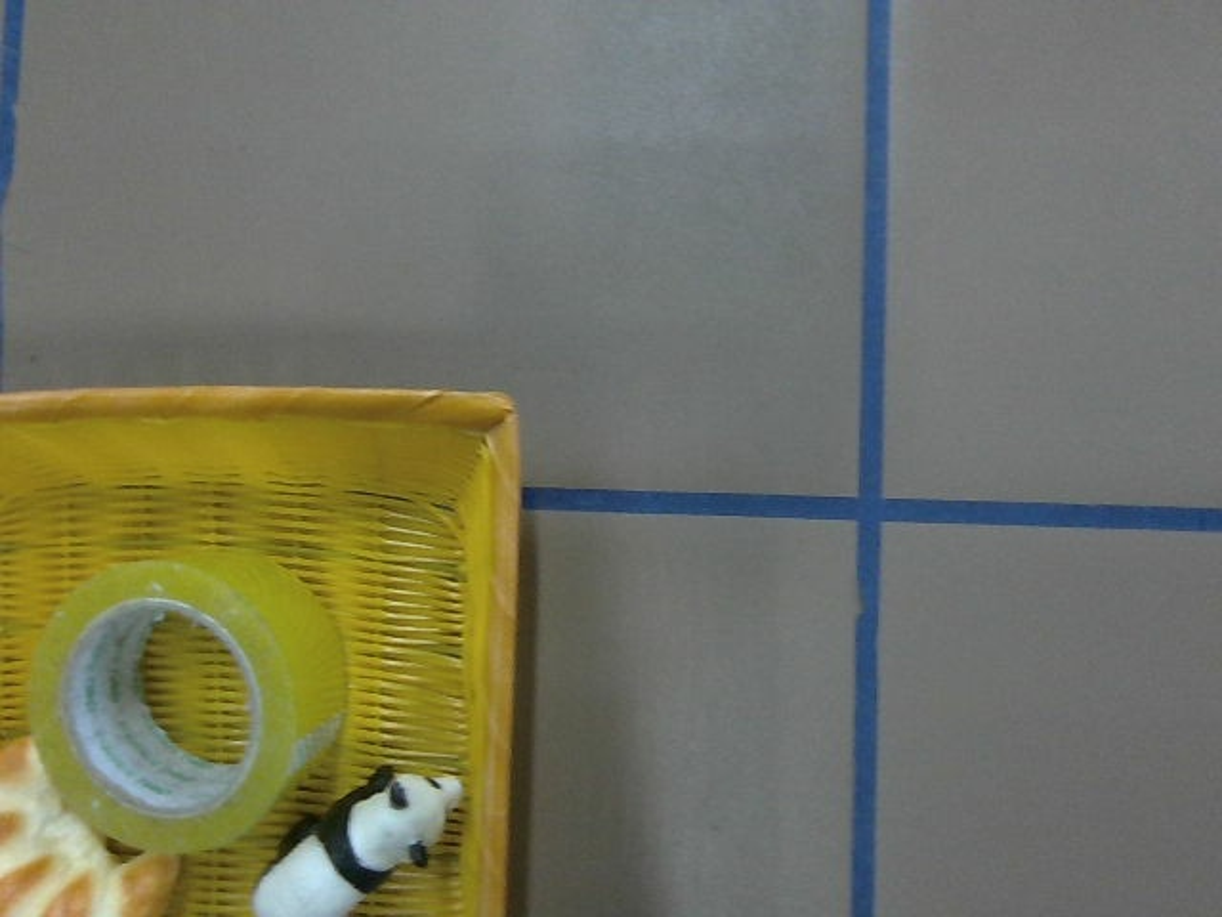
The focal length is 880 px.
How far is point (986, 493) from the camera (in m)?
0.38
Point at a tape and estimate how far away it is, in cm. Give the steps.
Pixel: (149, 793)
Endpoints: (73, 592), (285, 787)
Size in pixels = sqrt((285 - 73)**2 + (787 - 592)**2) = 288 px
True size ~ 11.3 cm
Depth = focal length * true size / size in pixels = 880 * 11.3 / 288 = 34.5 cm
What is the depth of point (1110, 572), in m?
0.37
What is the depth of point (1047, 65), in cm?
38.3
